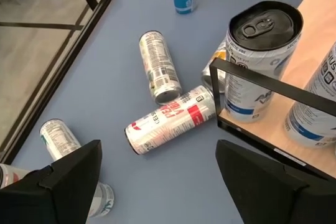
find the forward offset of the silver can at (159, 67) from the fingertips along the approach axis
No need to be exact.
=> 11 in or so.
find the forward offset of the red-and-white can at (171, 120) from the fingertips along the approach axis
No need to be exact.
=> 8 in or so.
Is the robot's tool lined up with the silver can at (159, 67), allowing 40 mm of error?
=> Yes
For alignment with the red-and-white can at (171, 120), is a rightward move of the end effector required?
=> Yes
